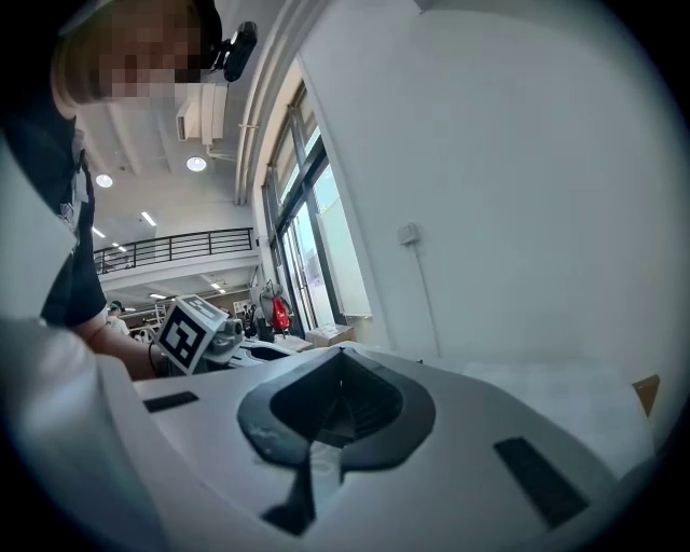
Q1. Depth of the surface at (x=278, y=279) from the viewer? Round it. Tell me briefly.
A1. In this image, the depth of the surface at (x=278, y=279) is roughly 156 inches.

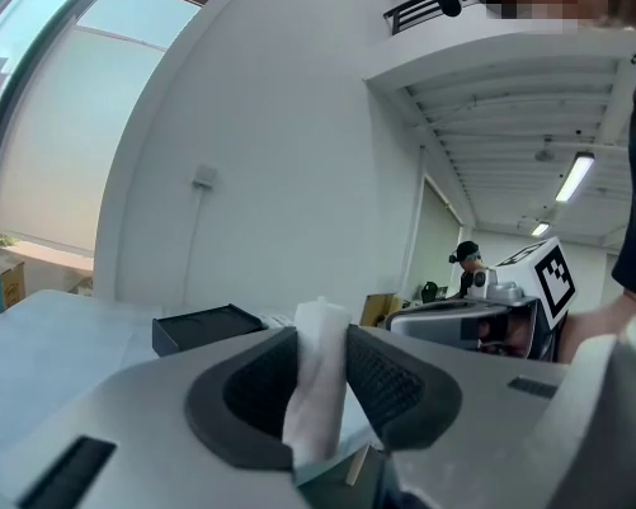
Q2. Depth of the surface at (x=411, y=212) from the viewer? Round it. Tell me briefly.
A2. In this image, the depth of the surface at (x=411, y=212) is roughly 76 inches.

